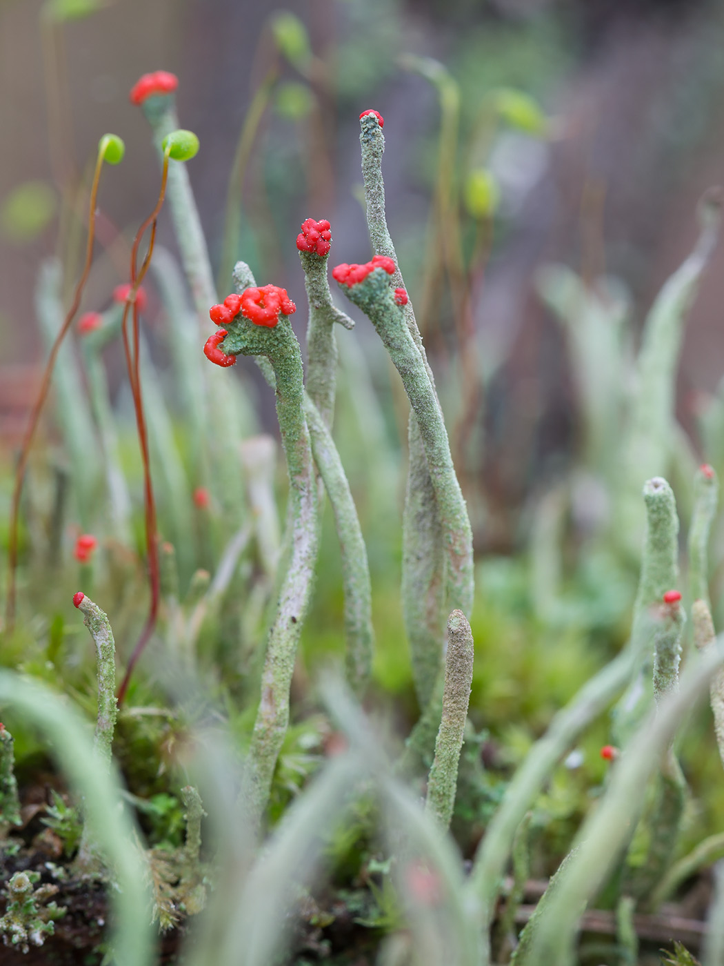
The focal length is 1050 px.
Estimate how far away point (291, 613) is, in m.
0.043
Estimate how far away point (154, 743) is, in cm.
4.7
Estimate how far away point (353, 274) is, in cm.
3.6
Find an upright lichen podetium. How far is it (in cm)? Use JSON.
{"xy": [417, 487], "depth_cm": 4.4}
